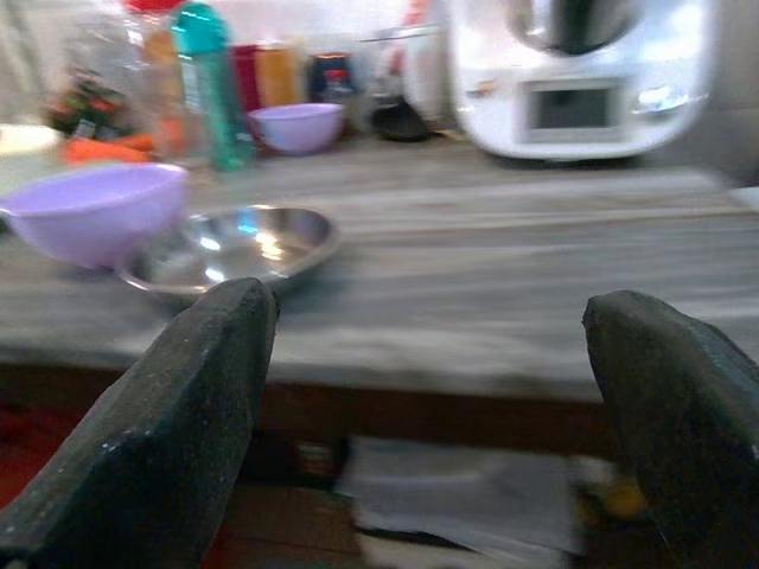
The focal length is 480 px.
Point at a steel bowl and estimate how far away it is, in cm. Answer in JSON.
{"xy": [231, 247], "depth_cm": 38.6}
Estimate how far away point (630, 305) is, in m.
0.090
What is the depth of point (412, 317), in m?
0.294
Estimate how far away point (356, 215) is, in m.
0.465
